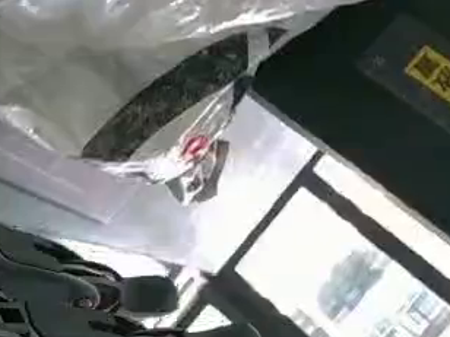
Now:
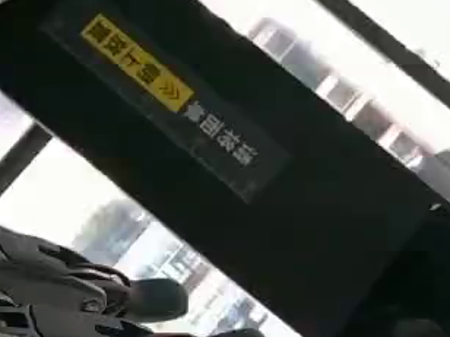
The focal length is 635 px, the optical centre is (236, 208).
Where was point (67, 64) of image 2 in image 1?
[390, 106]
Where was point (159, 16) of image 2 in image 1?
out of view
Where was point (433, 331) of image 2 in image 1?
out of view
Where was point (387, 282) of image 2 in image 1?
out of view
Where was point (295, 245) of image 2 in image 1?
out of view
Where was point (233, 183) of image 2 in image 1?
out of view
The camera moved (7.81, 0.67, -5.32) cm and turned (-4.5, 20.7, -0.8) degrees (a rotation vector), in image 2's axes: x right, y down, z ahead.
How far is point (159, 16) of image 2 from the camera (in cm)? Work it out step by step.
In image 1: out of view, so can't triangulate
Depth ≈ 49.3 cm
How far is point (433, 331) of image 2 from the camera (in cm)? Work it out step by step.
In image 1: out of view, so can't triangulate
Depth ≈ 47.7 cm
